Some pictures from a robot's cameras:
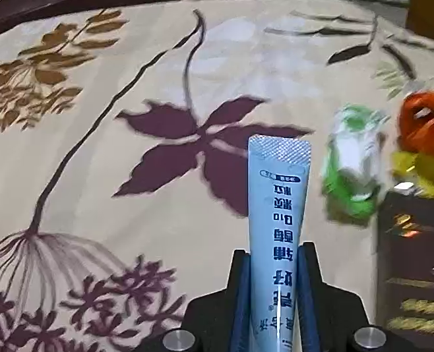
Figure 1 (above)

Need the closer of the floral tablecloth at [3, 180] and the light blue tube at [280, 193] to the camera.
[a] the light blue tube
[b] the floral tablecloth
[a]
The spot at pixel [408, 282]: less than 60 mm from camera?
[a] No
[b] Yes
[a]
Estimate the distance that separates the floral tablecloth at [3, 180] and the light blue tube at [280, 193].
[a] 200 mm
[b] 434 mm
[a]
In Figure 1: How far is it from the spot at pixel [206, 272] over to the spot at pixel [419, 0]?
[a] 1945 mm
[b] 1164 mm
[a]
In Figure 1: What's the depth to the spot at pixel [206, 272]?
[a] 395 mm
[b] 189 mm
[b]
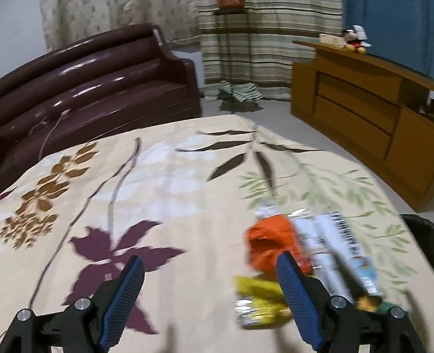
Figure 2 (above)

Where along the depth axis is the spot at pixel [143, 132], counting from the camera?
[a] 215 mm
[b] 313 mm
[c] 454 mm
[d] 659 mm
[c]
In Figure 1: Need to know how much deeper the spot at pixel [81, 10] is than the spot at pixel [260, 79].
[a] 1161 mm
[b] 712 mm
[a]
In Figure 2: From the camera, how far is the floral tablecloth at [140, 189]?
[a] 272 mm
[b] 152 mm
[a]
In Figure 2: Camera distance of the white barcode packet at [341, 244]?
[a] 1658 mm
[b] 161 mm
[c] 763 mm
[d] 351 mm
[b]
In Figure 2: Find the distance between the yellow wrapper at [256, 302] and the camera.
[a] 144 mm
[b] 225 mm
[a]
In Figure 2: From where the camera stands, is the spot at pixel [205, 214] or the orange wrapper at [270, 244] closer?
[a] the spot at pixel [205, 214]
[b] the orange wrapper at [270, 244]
[b]
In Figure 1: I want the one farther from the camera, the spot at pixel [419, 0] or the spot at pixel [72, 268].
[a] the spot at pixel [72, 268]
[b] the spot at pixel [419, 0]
[b]
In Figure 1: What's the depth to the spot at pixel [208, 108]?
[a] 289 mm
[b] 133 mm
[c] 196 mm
[a]
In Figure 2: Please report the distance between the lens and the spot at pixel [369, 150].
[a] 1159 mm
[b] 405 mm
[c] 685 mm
[a]
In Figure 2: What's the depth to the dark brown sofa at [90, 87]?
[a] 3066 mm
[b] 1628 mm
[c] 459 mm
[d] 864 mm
[b]
